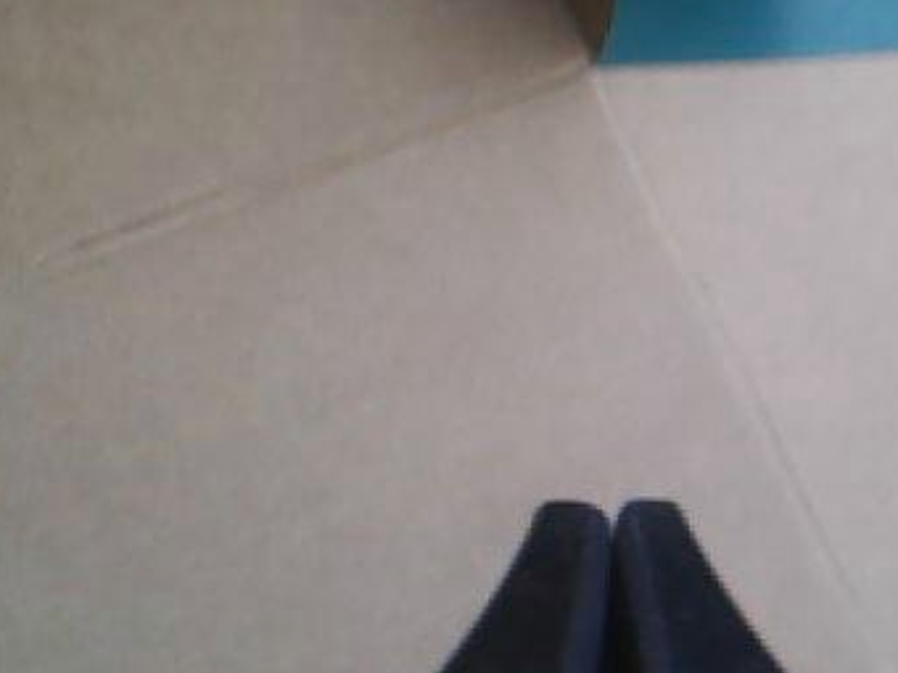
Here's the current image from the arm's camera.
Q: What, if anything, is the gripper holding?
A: The gripper does not appear to be holding anything.
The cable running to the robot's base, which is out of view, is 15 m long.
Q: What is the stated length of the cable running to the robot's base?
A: The cable is stated to be 15 m long.
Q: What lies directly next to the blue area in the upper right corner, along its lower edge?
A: A pale, plain surface
Q: left or right of the gripper, the point located at x=199, y=370?
A: left
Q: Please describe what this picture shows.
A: The picture shows a blurry, close view of a plain beige-brown surface with creases resembling cardboard, a blue area at the upper right, and two dark gripper fingers at the bottom.
Q: how far till the fingertips are even with the point located at x=199, y=370
(Unit: inches) Round it. Digits only.
A: 7
